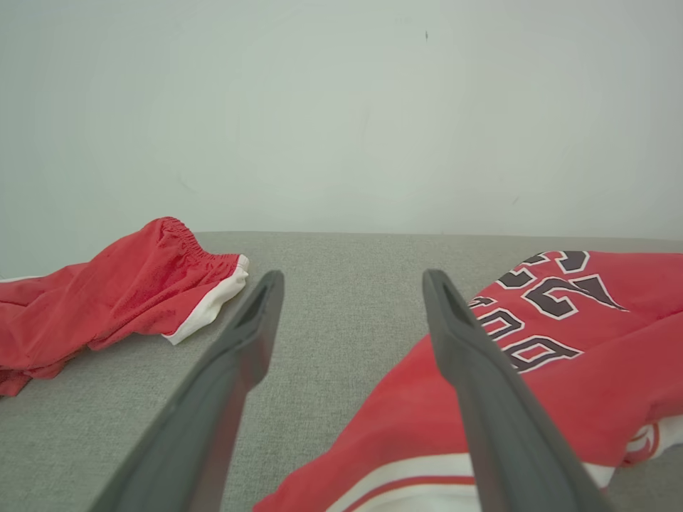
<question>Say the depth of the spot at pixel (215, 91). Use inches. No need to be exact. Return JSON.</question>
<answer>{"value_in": 22}</answer>
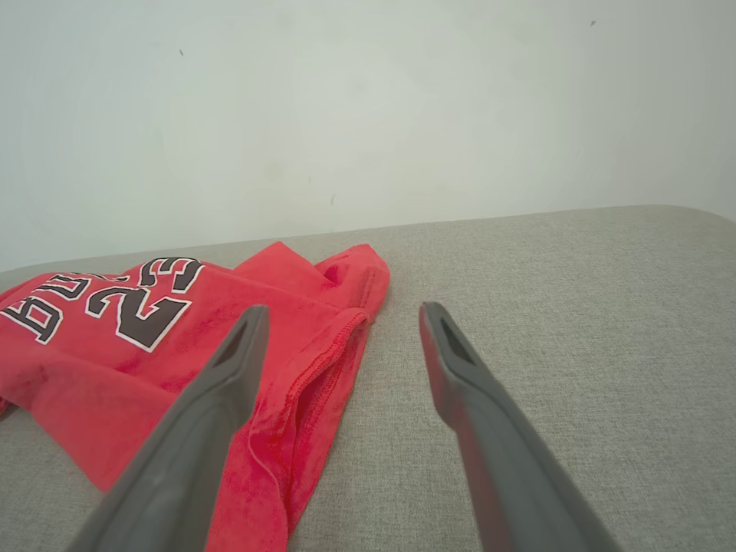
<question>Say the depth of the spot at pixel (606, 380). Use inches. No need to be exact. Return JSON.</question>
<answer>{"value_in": 9}</answer>
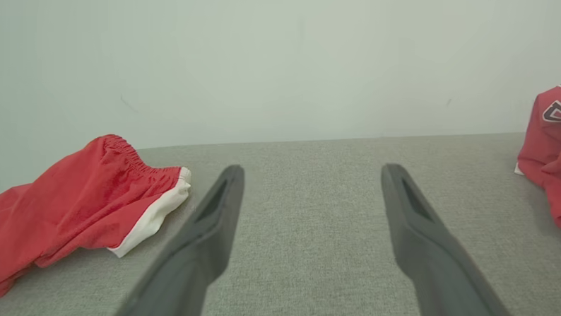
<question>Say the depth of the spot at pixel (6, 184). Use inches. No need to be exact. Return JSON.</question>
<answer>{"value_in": 30}</answer>
